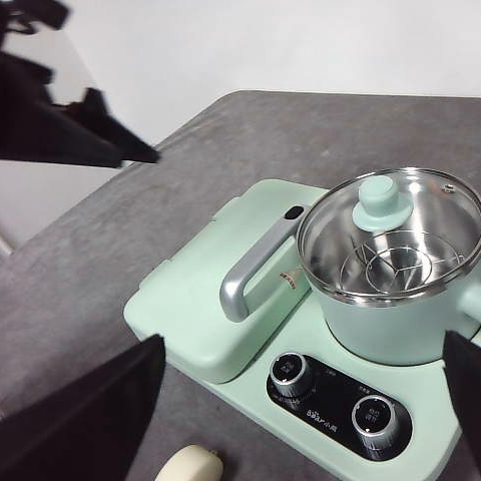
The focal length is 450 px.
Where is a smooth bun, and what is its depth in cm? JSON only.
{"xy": [192, 464], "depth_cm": 38.4}
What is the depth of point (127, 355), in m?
0.11
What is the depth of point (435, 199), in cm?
38.1
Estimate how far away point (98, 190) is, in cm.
92.0
